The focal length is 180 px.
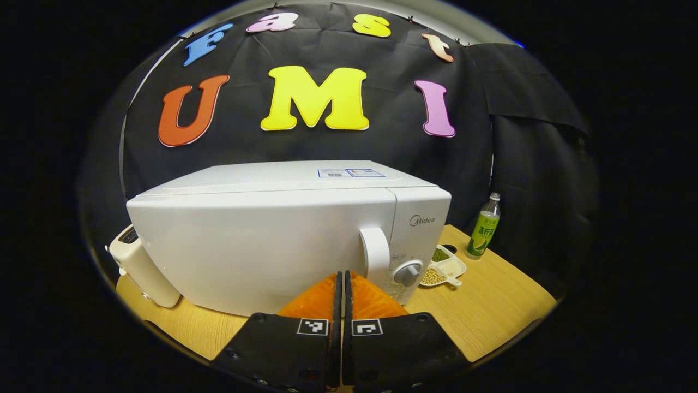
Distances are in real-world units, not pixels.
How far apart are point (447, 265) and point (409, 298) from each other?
7.08 inches

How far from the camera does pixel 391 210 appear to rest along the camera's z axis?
0.146m

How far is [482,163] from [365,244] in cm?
86.9

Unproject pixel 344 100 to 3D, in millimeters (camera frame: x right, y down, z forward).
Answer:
(-7, -357, 475)

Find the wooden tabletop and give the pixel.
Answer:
(491, 311)

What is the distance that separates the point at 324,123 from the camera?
0.483 m

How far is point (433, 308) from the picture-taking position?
229 mm

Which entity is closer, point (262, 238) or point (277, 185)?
point (262, 238)

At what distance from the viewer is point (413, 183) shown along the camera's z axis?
18.5 centimetres

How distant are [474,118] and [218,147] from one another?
1.039 metres

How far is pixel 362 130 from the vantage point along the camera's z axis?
51.5 cm

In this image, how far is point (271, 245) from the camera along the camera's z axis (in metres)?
0.134

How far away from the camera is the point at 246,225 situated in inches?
4.83

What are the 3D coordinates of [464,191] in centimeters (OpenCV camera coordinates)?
(53.4, -4.1, 66.5)

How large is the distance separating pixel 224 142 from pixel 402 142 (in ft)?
1.893

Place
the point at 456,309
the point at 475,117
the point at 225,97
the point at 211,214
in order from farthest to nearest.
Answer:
the point at 475,117, the point at 225,97, the point at 456,309, the point at 211,214

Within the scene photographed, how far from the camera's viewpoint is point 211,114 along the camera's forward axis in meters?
0.356

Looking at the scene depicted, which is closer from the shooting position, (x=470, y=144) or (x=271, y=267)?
(x=271, y=267)
